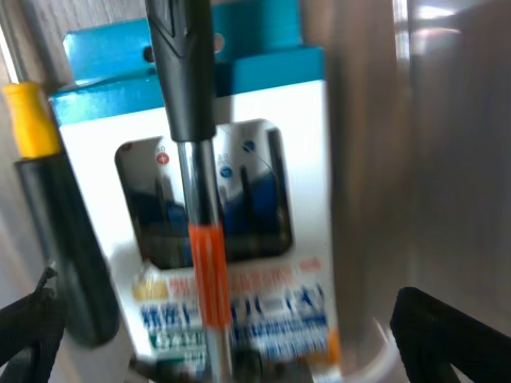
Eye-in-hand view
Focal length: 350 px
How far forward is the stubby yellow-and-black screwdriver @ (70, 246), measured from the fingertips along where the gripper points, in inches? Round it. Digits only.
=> 1
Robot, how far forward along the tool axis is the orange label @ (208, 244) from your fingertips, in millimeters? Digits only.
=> 8
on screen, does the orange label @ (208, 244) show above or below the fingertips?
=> Above
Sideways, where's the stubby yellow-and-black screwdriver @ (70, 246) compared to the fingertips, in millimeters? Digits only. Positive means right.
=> -54
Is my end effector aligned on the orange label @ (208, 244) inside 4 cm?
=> Yes
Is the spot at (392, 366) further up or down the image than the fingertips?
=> Down
